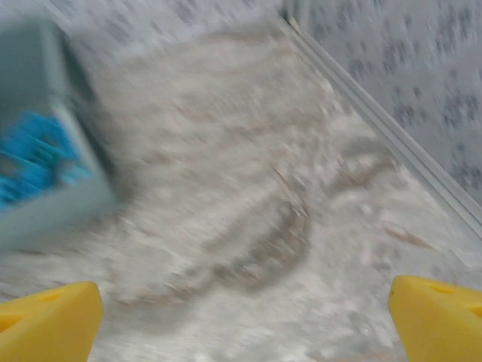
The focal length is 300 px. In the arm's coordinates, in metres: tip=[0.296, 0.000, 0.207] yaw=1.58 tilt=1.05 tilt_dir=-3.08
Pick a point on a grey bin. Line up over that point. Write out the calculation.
Grey bin: pixel (44, 81)
Spot straight below the gripper: (264, 348)
Error right in the image ≈ -0.283 m
Error up in the image ≈ 0.320 m
Image right, in the arm's axes = (cos(yaw), sin(yaw)) = (cos(1.58), sin(1.58)) = (-0.009, 1.000)
Image up, in the arm's axes = (-sin(yaw), cos(yaw)) = (-1.000, -0.009)
Move = error right * image right + error up * image up = -0.283 * (-0.009, 1.000) + 0.320 * (-1.000, -0.009) = (-0.317, -0.286) m
Goal = tip + move = (0.296, 0.000) + (-0.317, -0.286) = (-0.021, -0.286) m
Length of the move = sqrt((-0.317)^2 + (-0.286)^2) = 0.427 m
Lined up already (within 0.02 m)? 0.427 >= 0.02, so no
